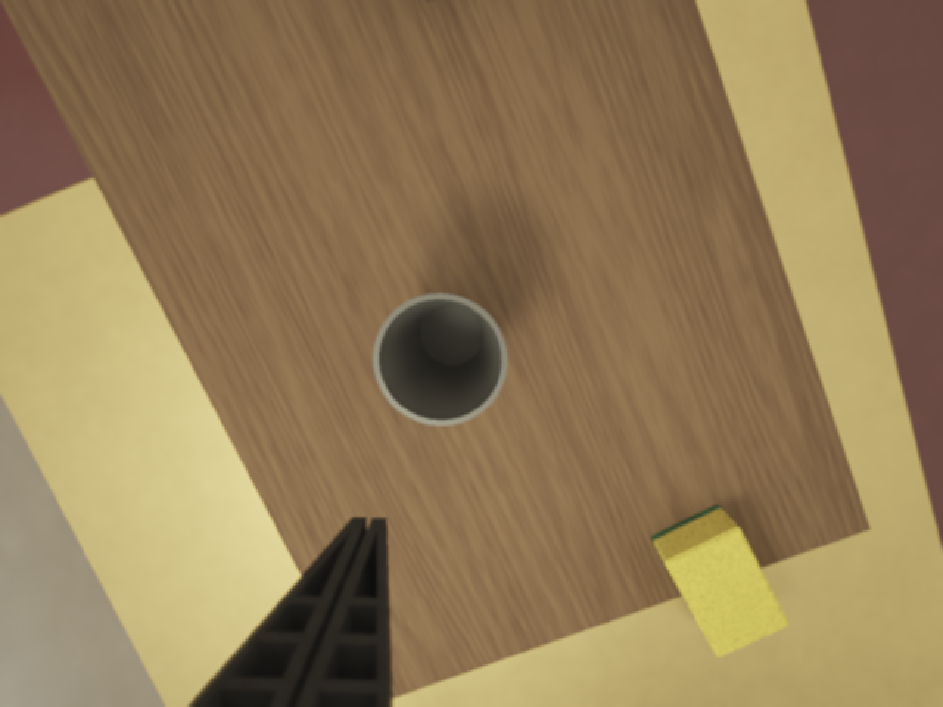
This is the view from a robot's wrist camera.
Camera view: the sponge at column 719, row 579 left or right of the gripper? right
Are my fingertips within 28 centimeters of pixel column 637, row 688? nope
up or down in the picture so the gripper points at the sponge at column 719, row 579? down
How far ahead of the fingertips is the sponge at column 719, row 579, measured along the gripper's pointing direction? 24.6 centimeters
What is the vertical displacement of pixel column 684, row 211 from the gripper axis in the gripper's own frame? 8.1 centimeters up
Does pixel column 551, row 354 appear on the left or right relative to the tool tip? right
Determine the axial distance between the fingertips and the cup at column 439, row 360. 28.8 centimeters
